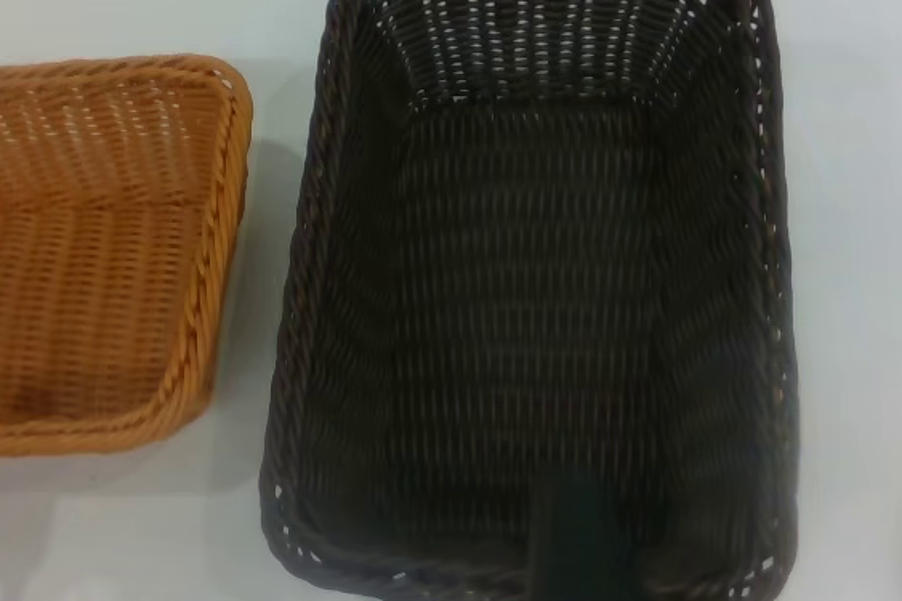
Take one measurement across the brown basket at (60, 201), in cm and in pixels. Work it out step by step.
Physical size: about 19.0 cm
Edges: (64, 63), (64, 452)
Size in the image = 452 - 63 = 389 px
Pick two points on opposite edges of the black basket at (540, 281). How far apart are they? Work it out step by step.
Physical size: about 20.0 cm
Edges: (290, 270), (788, 281)
Size in the image = sqrt((788 - 290)^2 + (281 - 270)^2) = 498 px
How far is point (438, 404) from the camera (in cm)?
46.8
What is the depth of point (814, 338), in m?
0.474
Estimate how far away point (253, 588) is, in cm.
46.3
